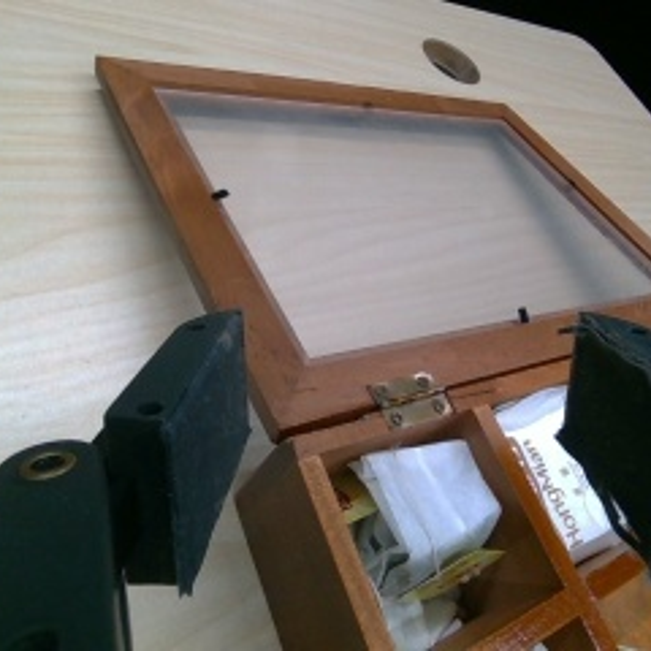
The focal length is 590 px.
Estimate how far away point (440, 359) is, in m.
0.192
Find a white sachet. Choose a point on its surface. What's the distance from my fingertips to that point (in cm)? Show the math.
Where the fingertips would meet: pixel (410, 364), depth ≈ 11.4 cm
White sachet: pixel (438, 505), depth ≈ 16.3 cm
Forward = object depth - fingertip depth = 16.3 - 11.4 = 4.9 cm
Right of the fingertips ≈ 1.2 cm
Down from the fingertips ≈ 4.2 cm
Total distance = √(forward² + right² + down²) = √(4.9² + 1.2² + 4.2²) = 6.6 cm
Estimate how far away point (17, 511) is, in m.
0.059
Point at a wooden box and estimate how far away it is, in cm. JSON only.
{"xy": [410, 242], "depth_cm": 29.3}
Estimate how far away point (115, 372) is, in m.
0.191
